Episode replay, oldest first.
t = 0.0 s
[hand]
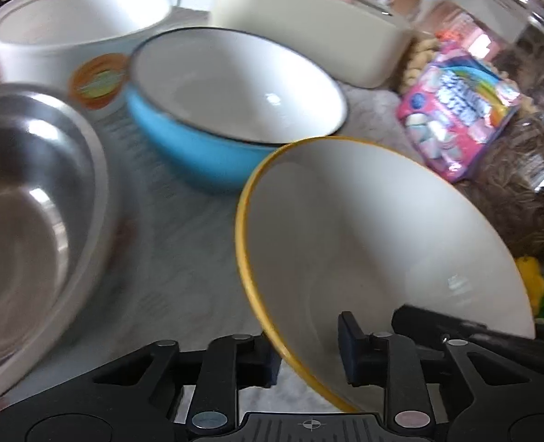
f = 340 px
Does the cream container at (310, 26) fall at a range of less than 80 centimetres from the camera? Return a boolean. true
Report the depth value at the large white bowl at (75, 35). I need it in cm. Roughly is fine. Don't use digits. twenty-four centimetres
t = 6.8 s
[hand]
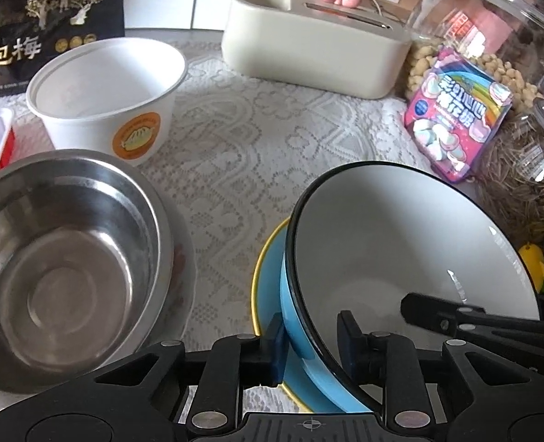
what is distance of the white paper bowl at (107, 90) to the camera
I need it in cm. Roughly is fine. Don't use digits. thirty-two centimetres
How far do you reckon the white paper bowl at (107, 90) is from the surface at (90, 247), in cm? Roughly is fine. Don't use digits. eighteen centimetres
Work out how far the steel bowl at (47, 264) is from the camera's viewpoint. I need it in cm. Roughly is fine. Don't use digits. twenty-two centimetres
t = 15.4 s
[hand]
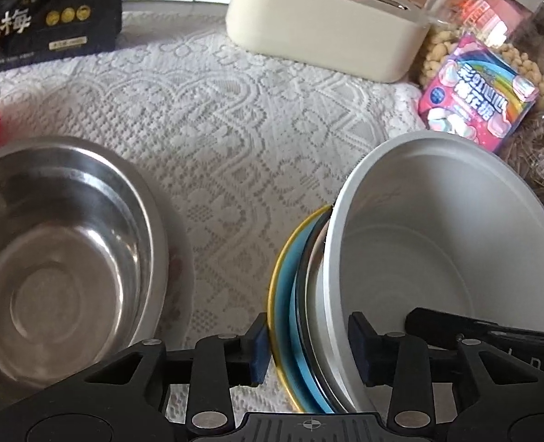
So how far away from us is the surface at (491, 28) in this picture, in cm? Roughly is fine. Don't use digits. thirty-three centimetres
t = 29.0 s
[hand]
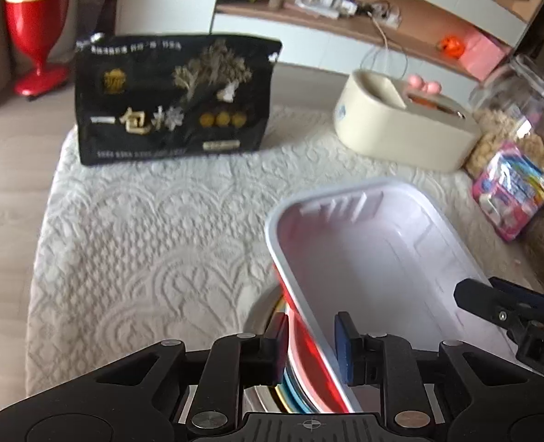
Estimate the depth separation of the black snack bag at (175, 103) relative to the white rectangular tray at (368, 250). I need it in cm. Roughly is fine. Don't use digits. sixteen centimetres
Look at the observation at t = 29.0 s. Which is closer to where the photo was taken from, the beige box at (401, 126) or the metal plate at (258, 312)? the metal plate
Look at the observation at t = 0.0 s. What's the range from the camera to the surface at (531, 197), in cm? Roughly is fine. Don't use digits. twenty-five centimetres
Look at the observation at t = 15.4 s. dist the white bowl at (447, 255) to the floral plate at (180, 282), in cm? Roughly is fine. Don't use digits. fourteen centimetres
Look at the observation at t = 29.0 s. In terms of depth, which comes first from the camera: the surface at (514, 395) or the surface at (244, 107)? the surface at (514, 395)
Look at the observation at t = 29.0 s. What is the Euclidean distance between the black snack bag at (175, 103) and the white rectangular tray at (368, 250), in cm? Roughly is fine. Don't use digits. twenty-eight centimetres
